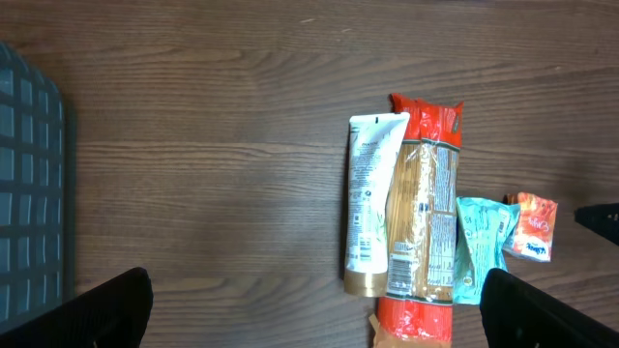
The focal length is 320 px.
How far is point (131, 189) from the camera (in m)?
0.372
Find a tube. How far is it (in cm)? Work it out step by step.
Position in the image: (377, 130)
Edge pixels: (355, 294), (380, 114)
Size in pixels = √((380 − 355)² + (294 − 114)²) = 182 px
True size ≈ 20.8 cm
Depth = focal length × true size ÷ size in pixels = 320 × 20.8 ÷ 182 = 36.6 cm
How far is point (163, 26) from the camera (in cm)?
40.1
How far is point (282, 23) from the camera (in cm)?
41.5
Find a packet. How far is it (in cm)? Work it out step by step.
Position in the image: (529, 242)
Edge pixels: (525, 257), (533, 194)
Size in pixels = √((533 − 525)² + (257 − 194)²) = 64 px
True size ≈ 7.8 cm
Depth = focal length × true size ÷ size in pixels = 320 × 7.8 ÷ 64 = 39.0 cm
